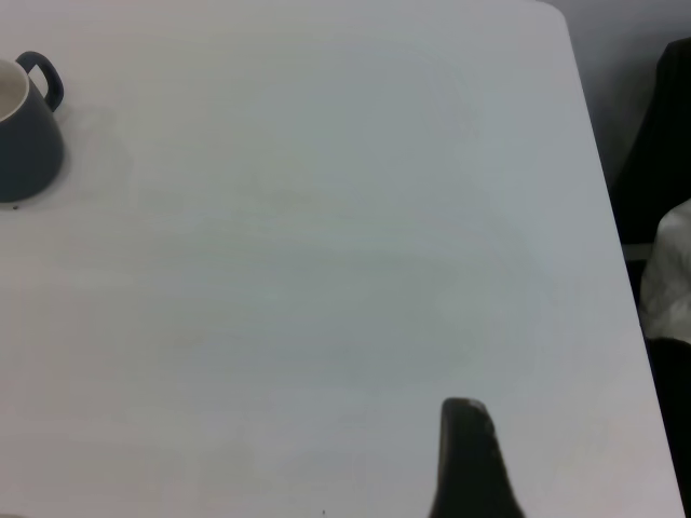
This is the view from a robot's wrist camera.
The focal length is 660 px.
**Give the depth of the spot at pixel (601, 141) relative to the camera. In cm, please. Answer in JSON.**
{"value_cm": 91.6}

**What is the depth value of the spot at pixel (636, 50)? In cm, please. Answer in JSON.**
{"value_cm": 79.2}

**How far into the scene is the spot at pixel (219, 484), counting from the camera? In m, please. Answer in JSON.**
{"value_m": 0.449}

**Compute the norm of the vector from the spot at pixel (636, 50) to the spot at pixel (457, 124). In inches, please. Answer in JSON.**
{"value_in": 12.3}

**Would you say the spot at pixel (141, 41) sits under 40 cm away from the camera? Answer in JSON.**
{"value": false}

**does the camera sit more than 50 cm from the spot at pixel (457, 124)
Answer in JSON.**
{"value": true}

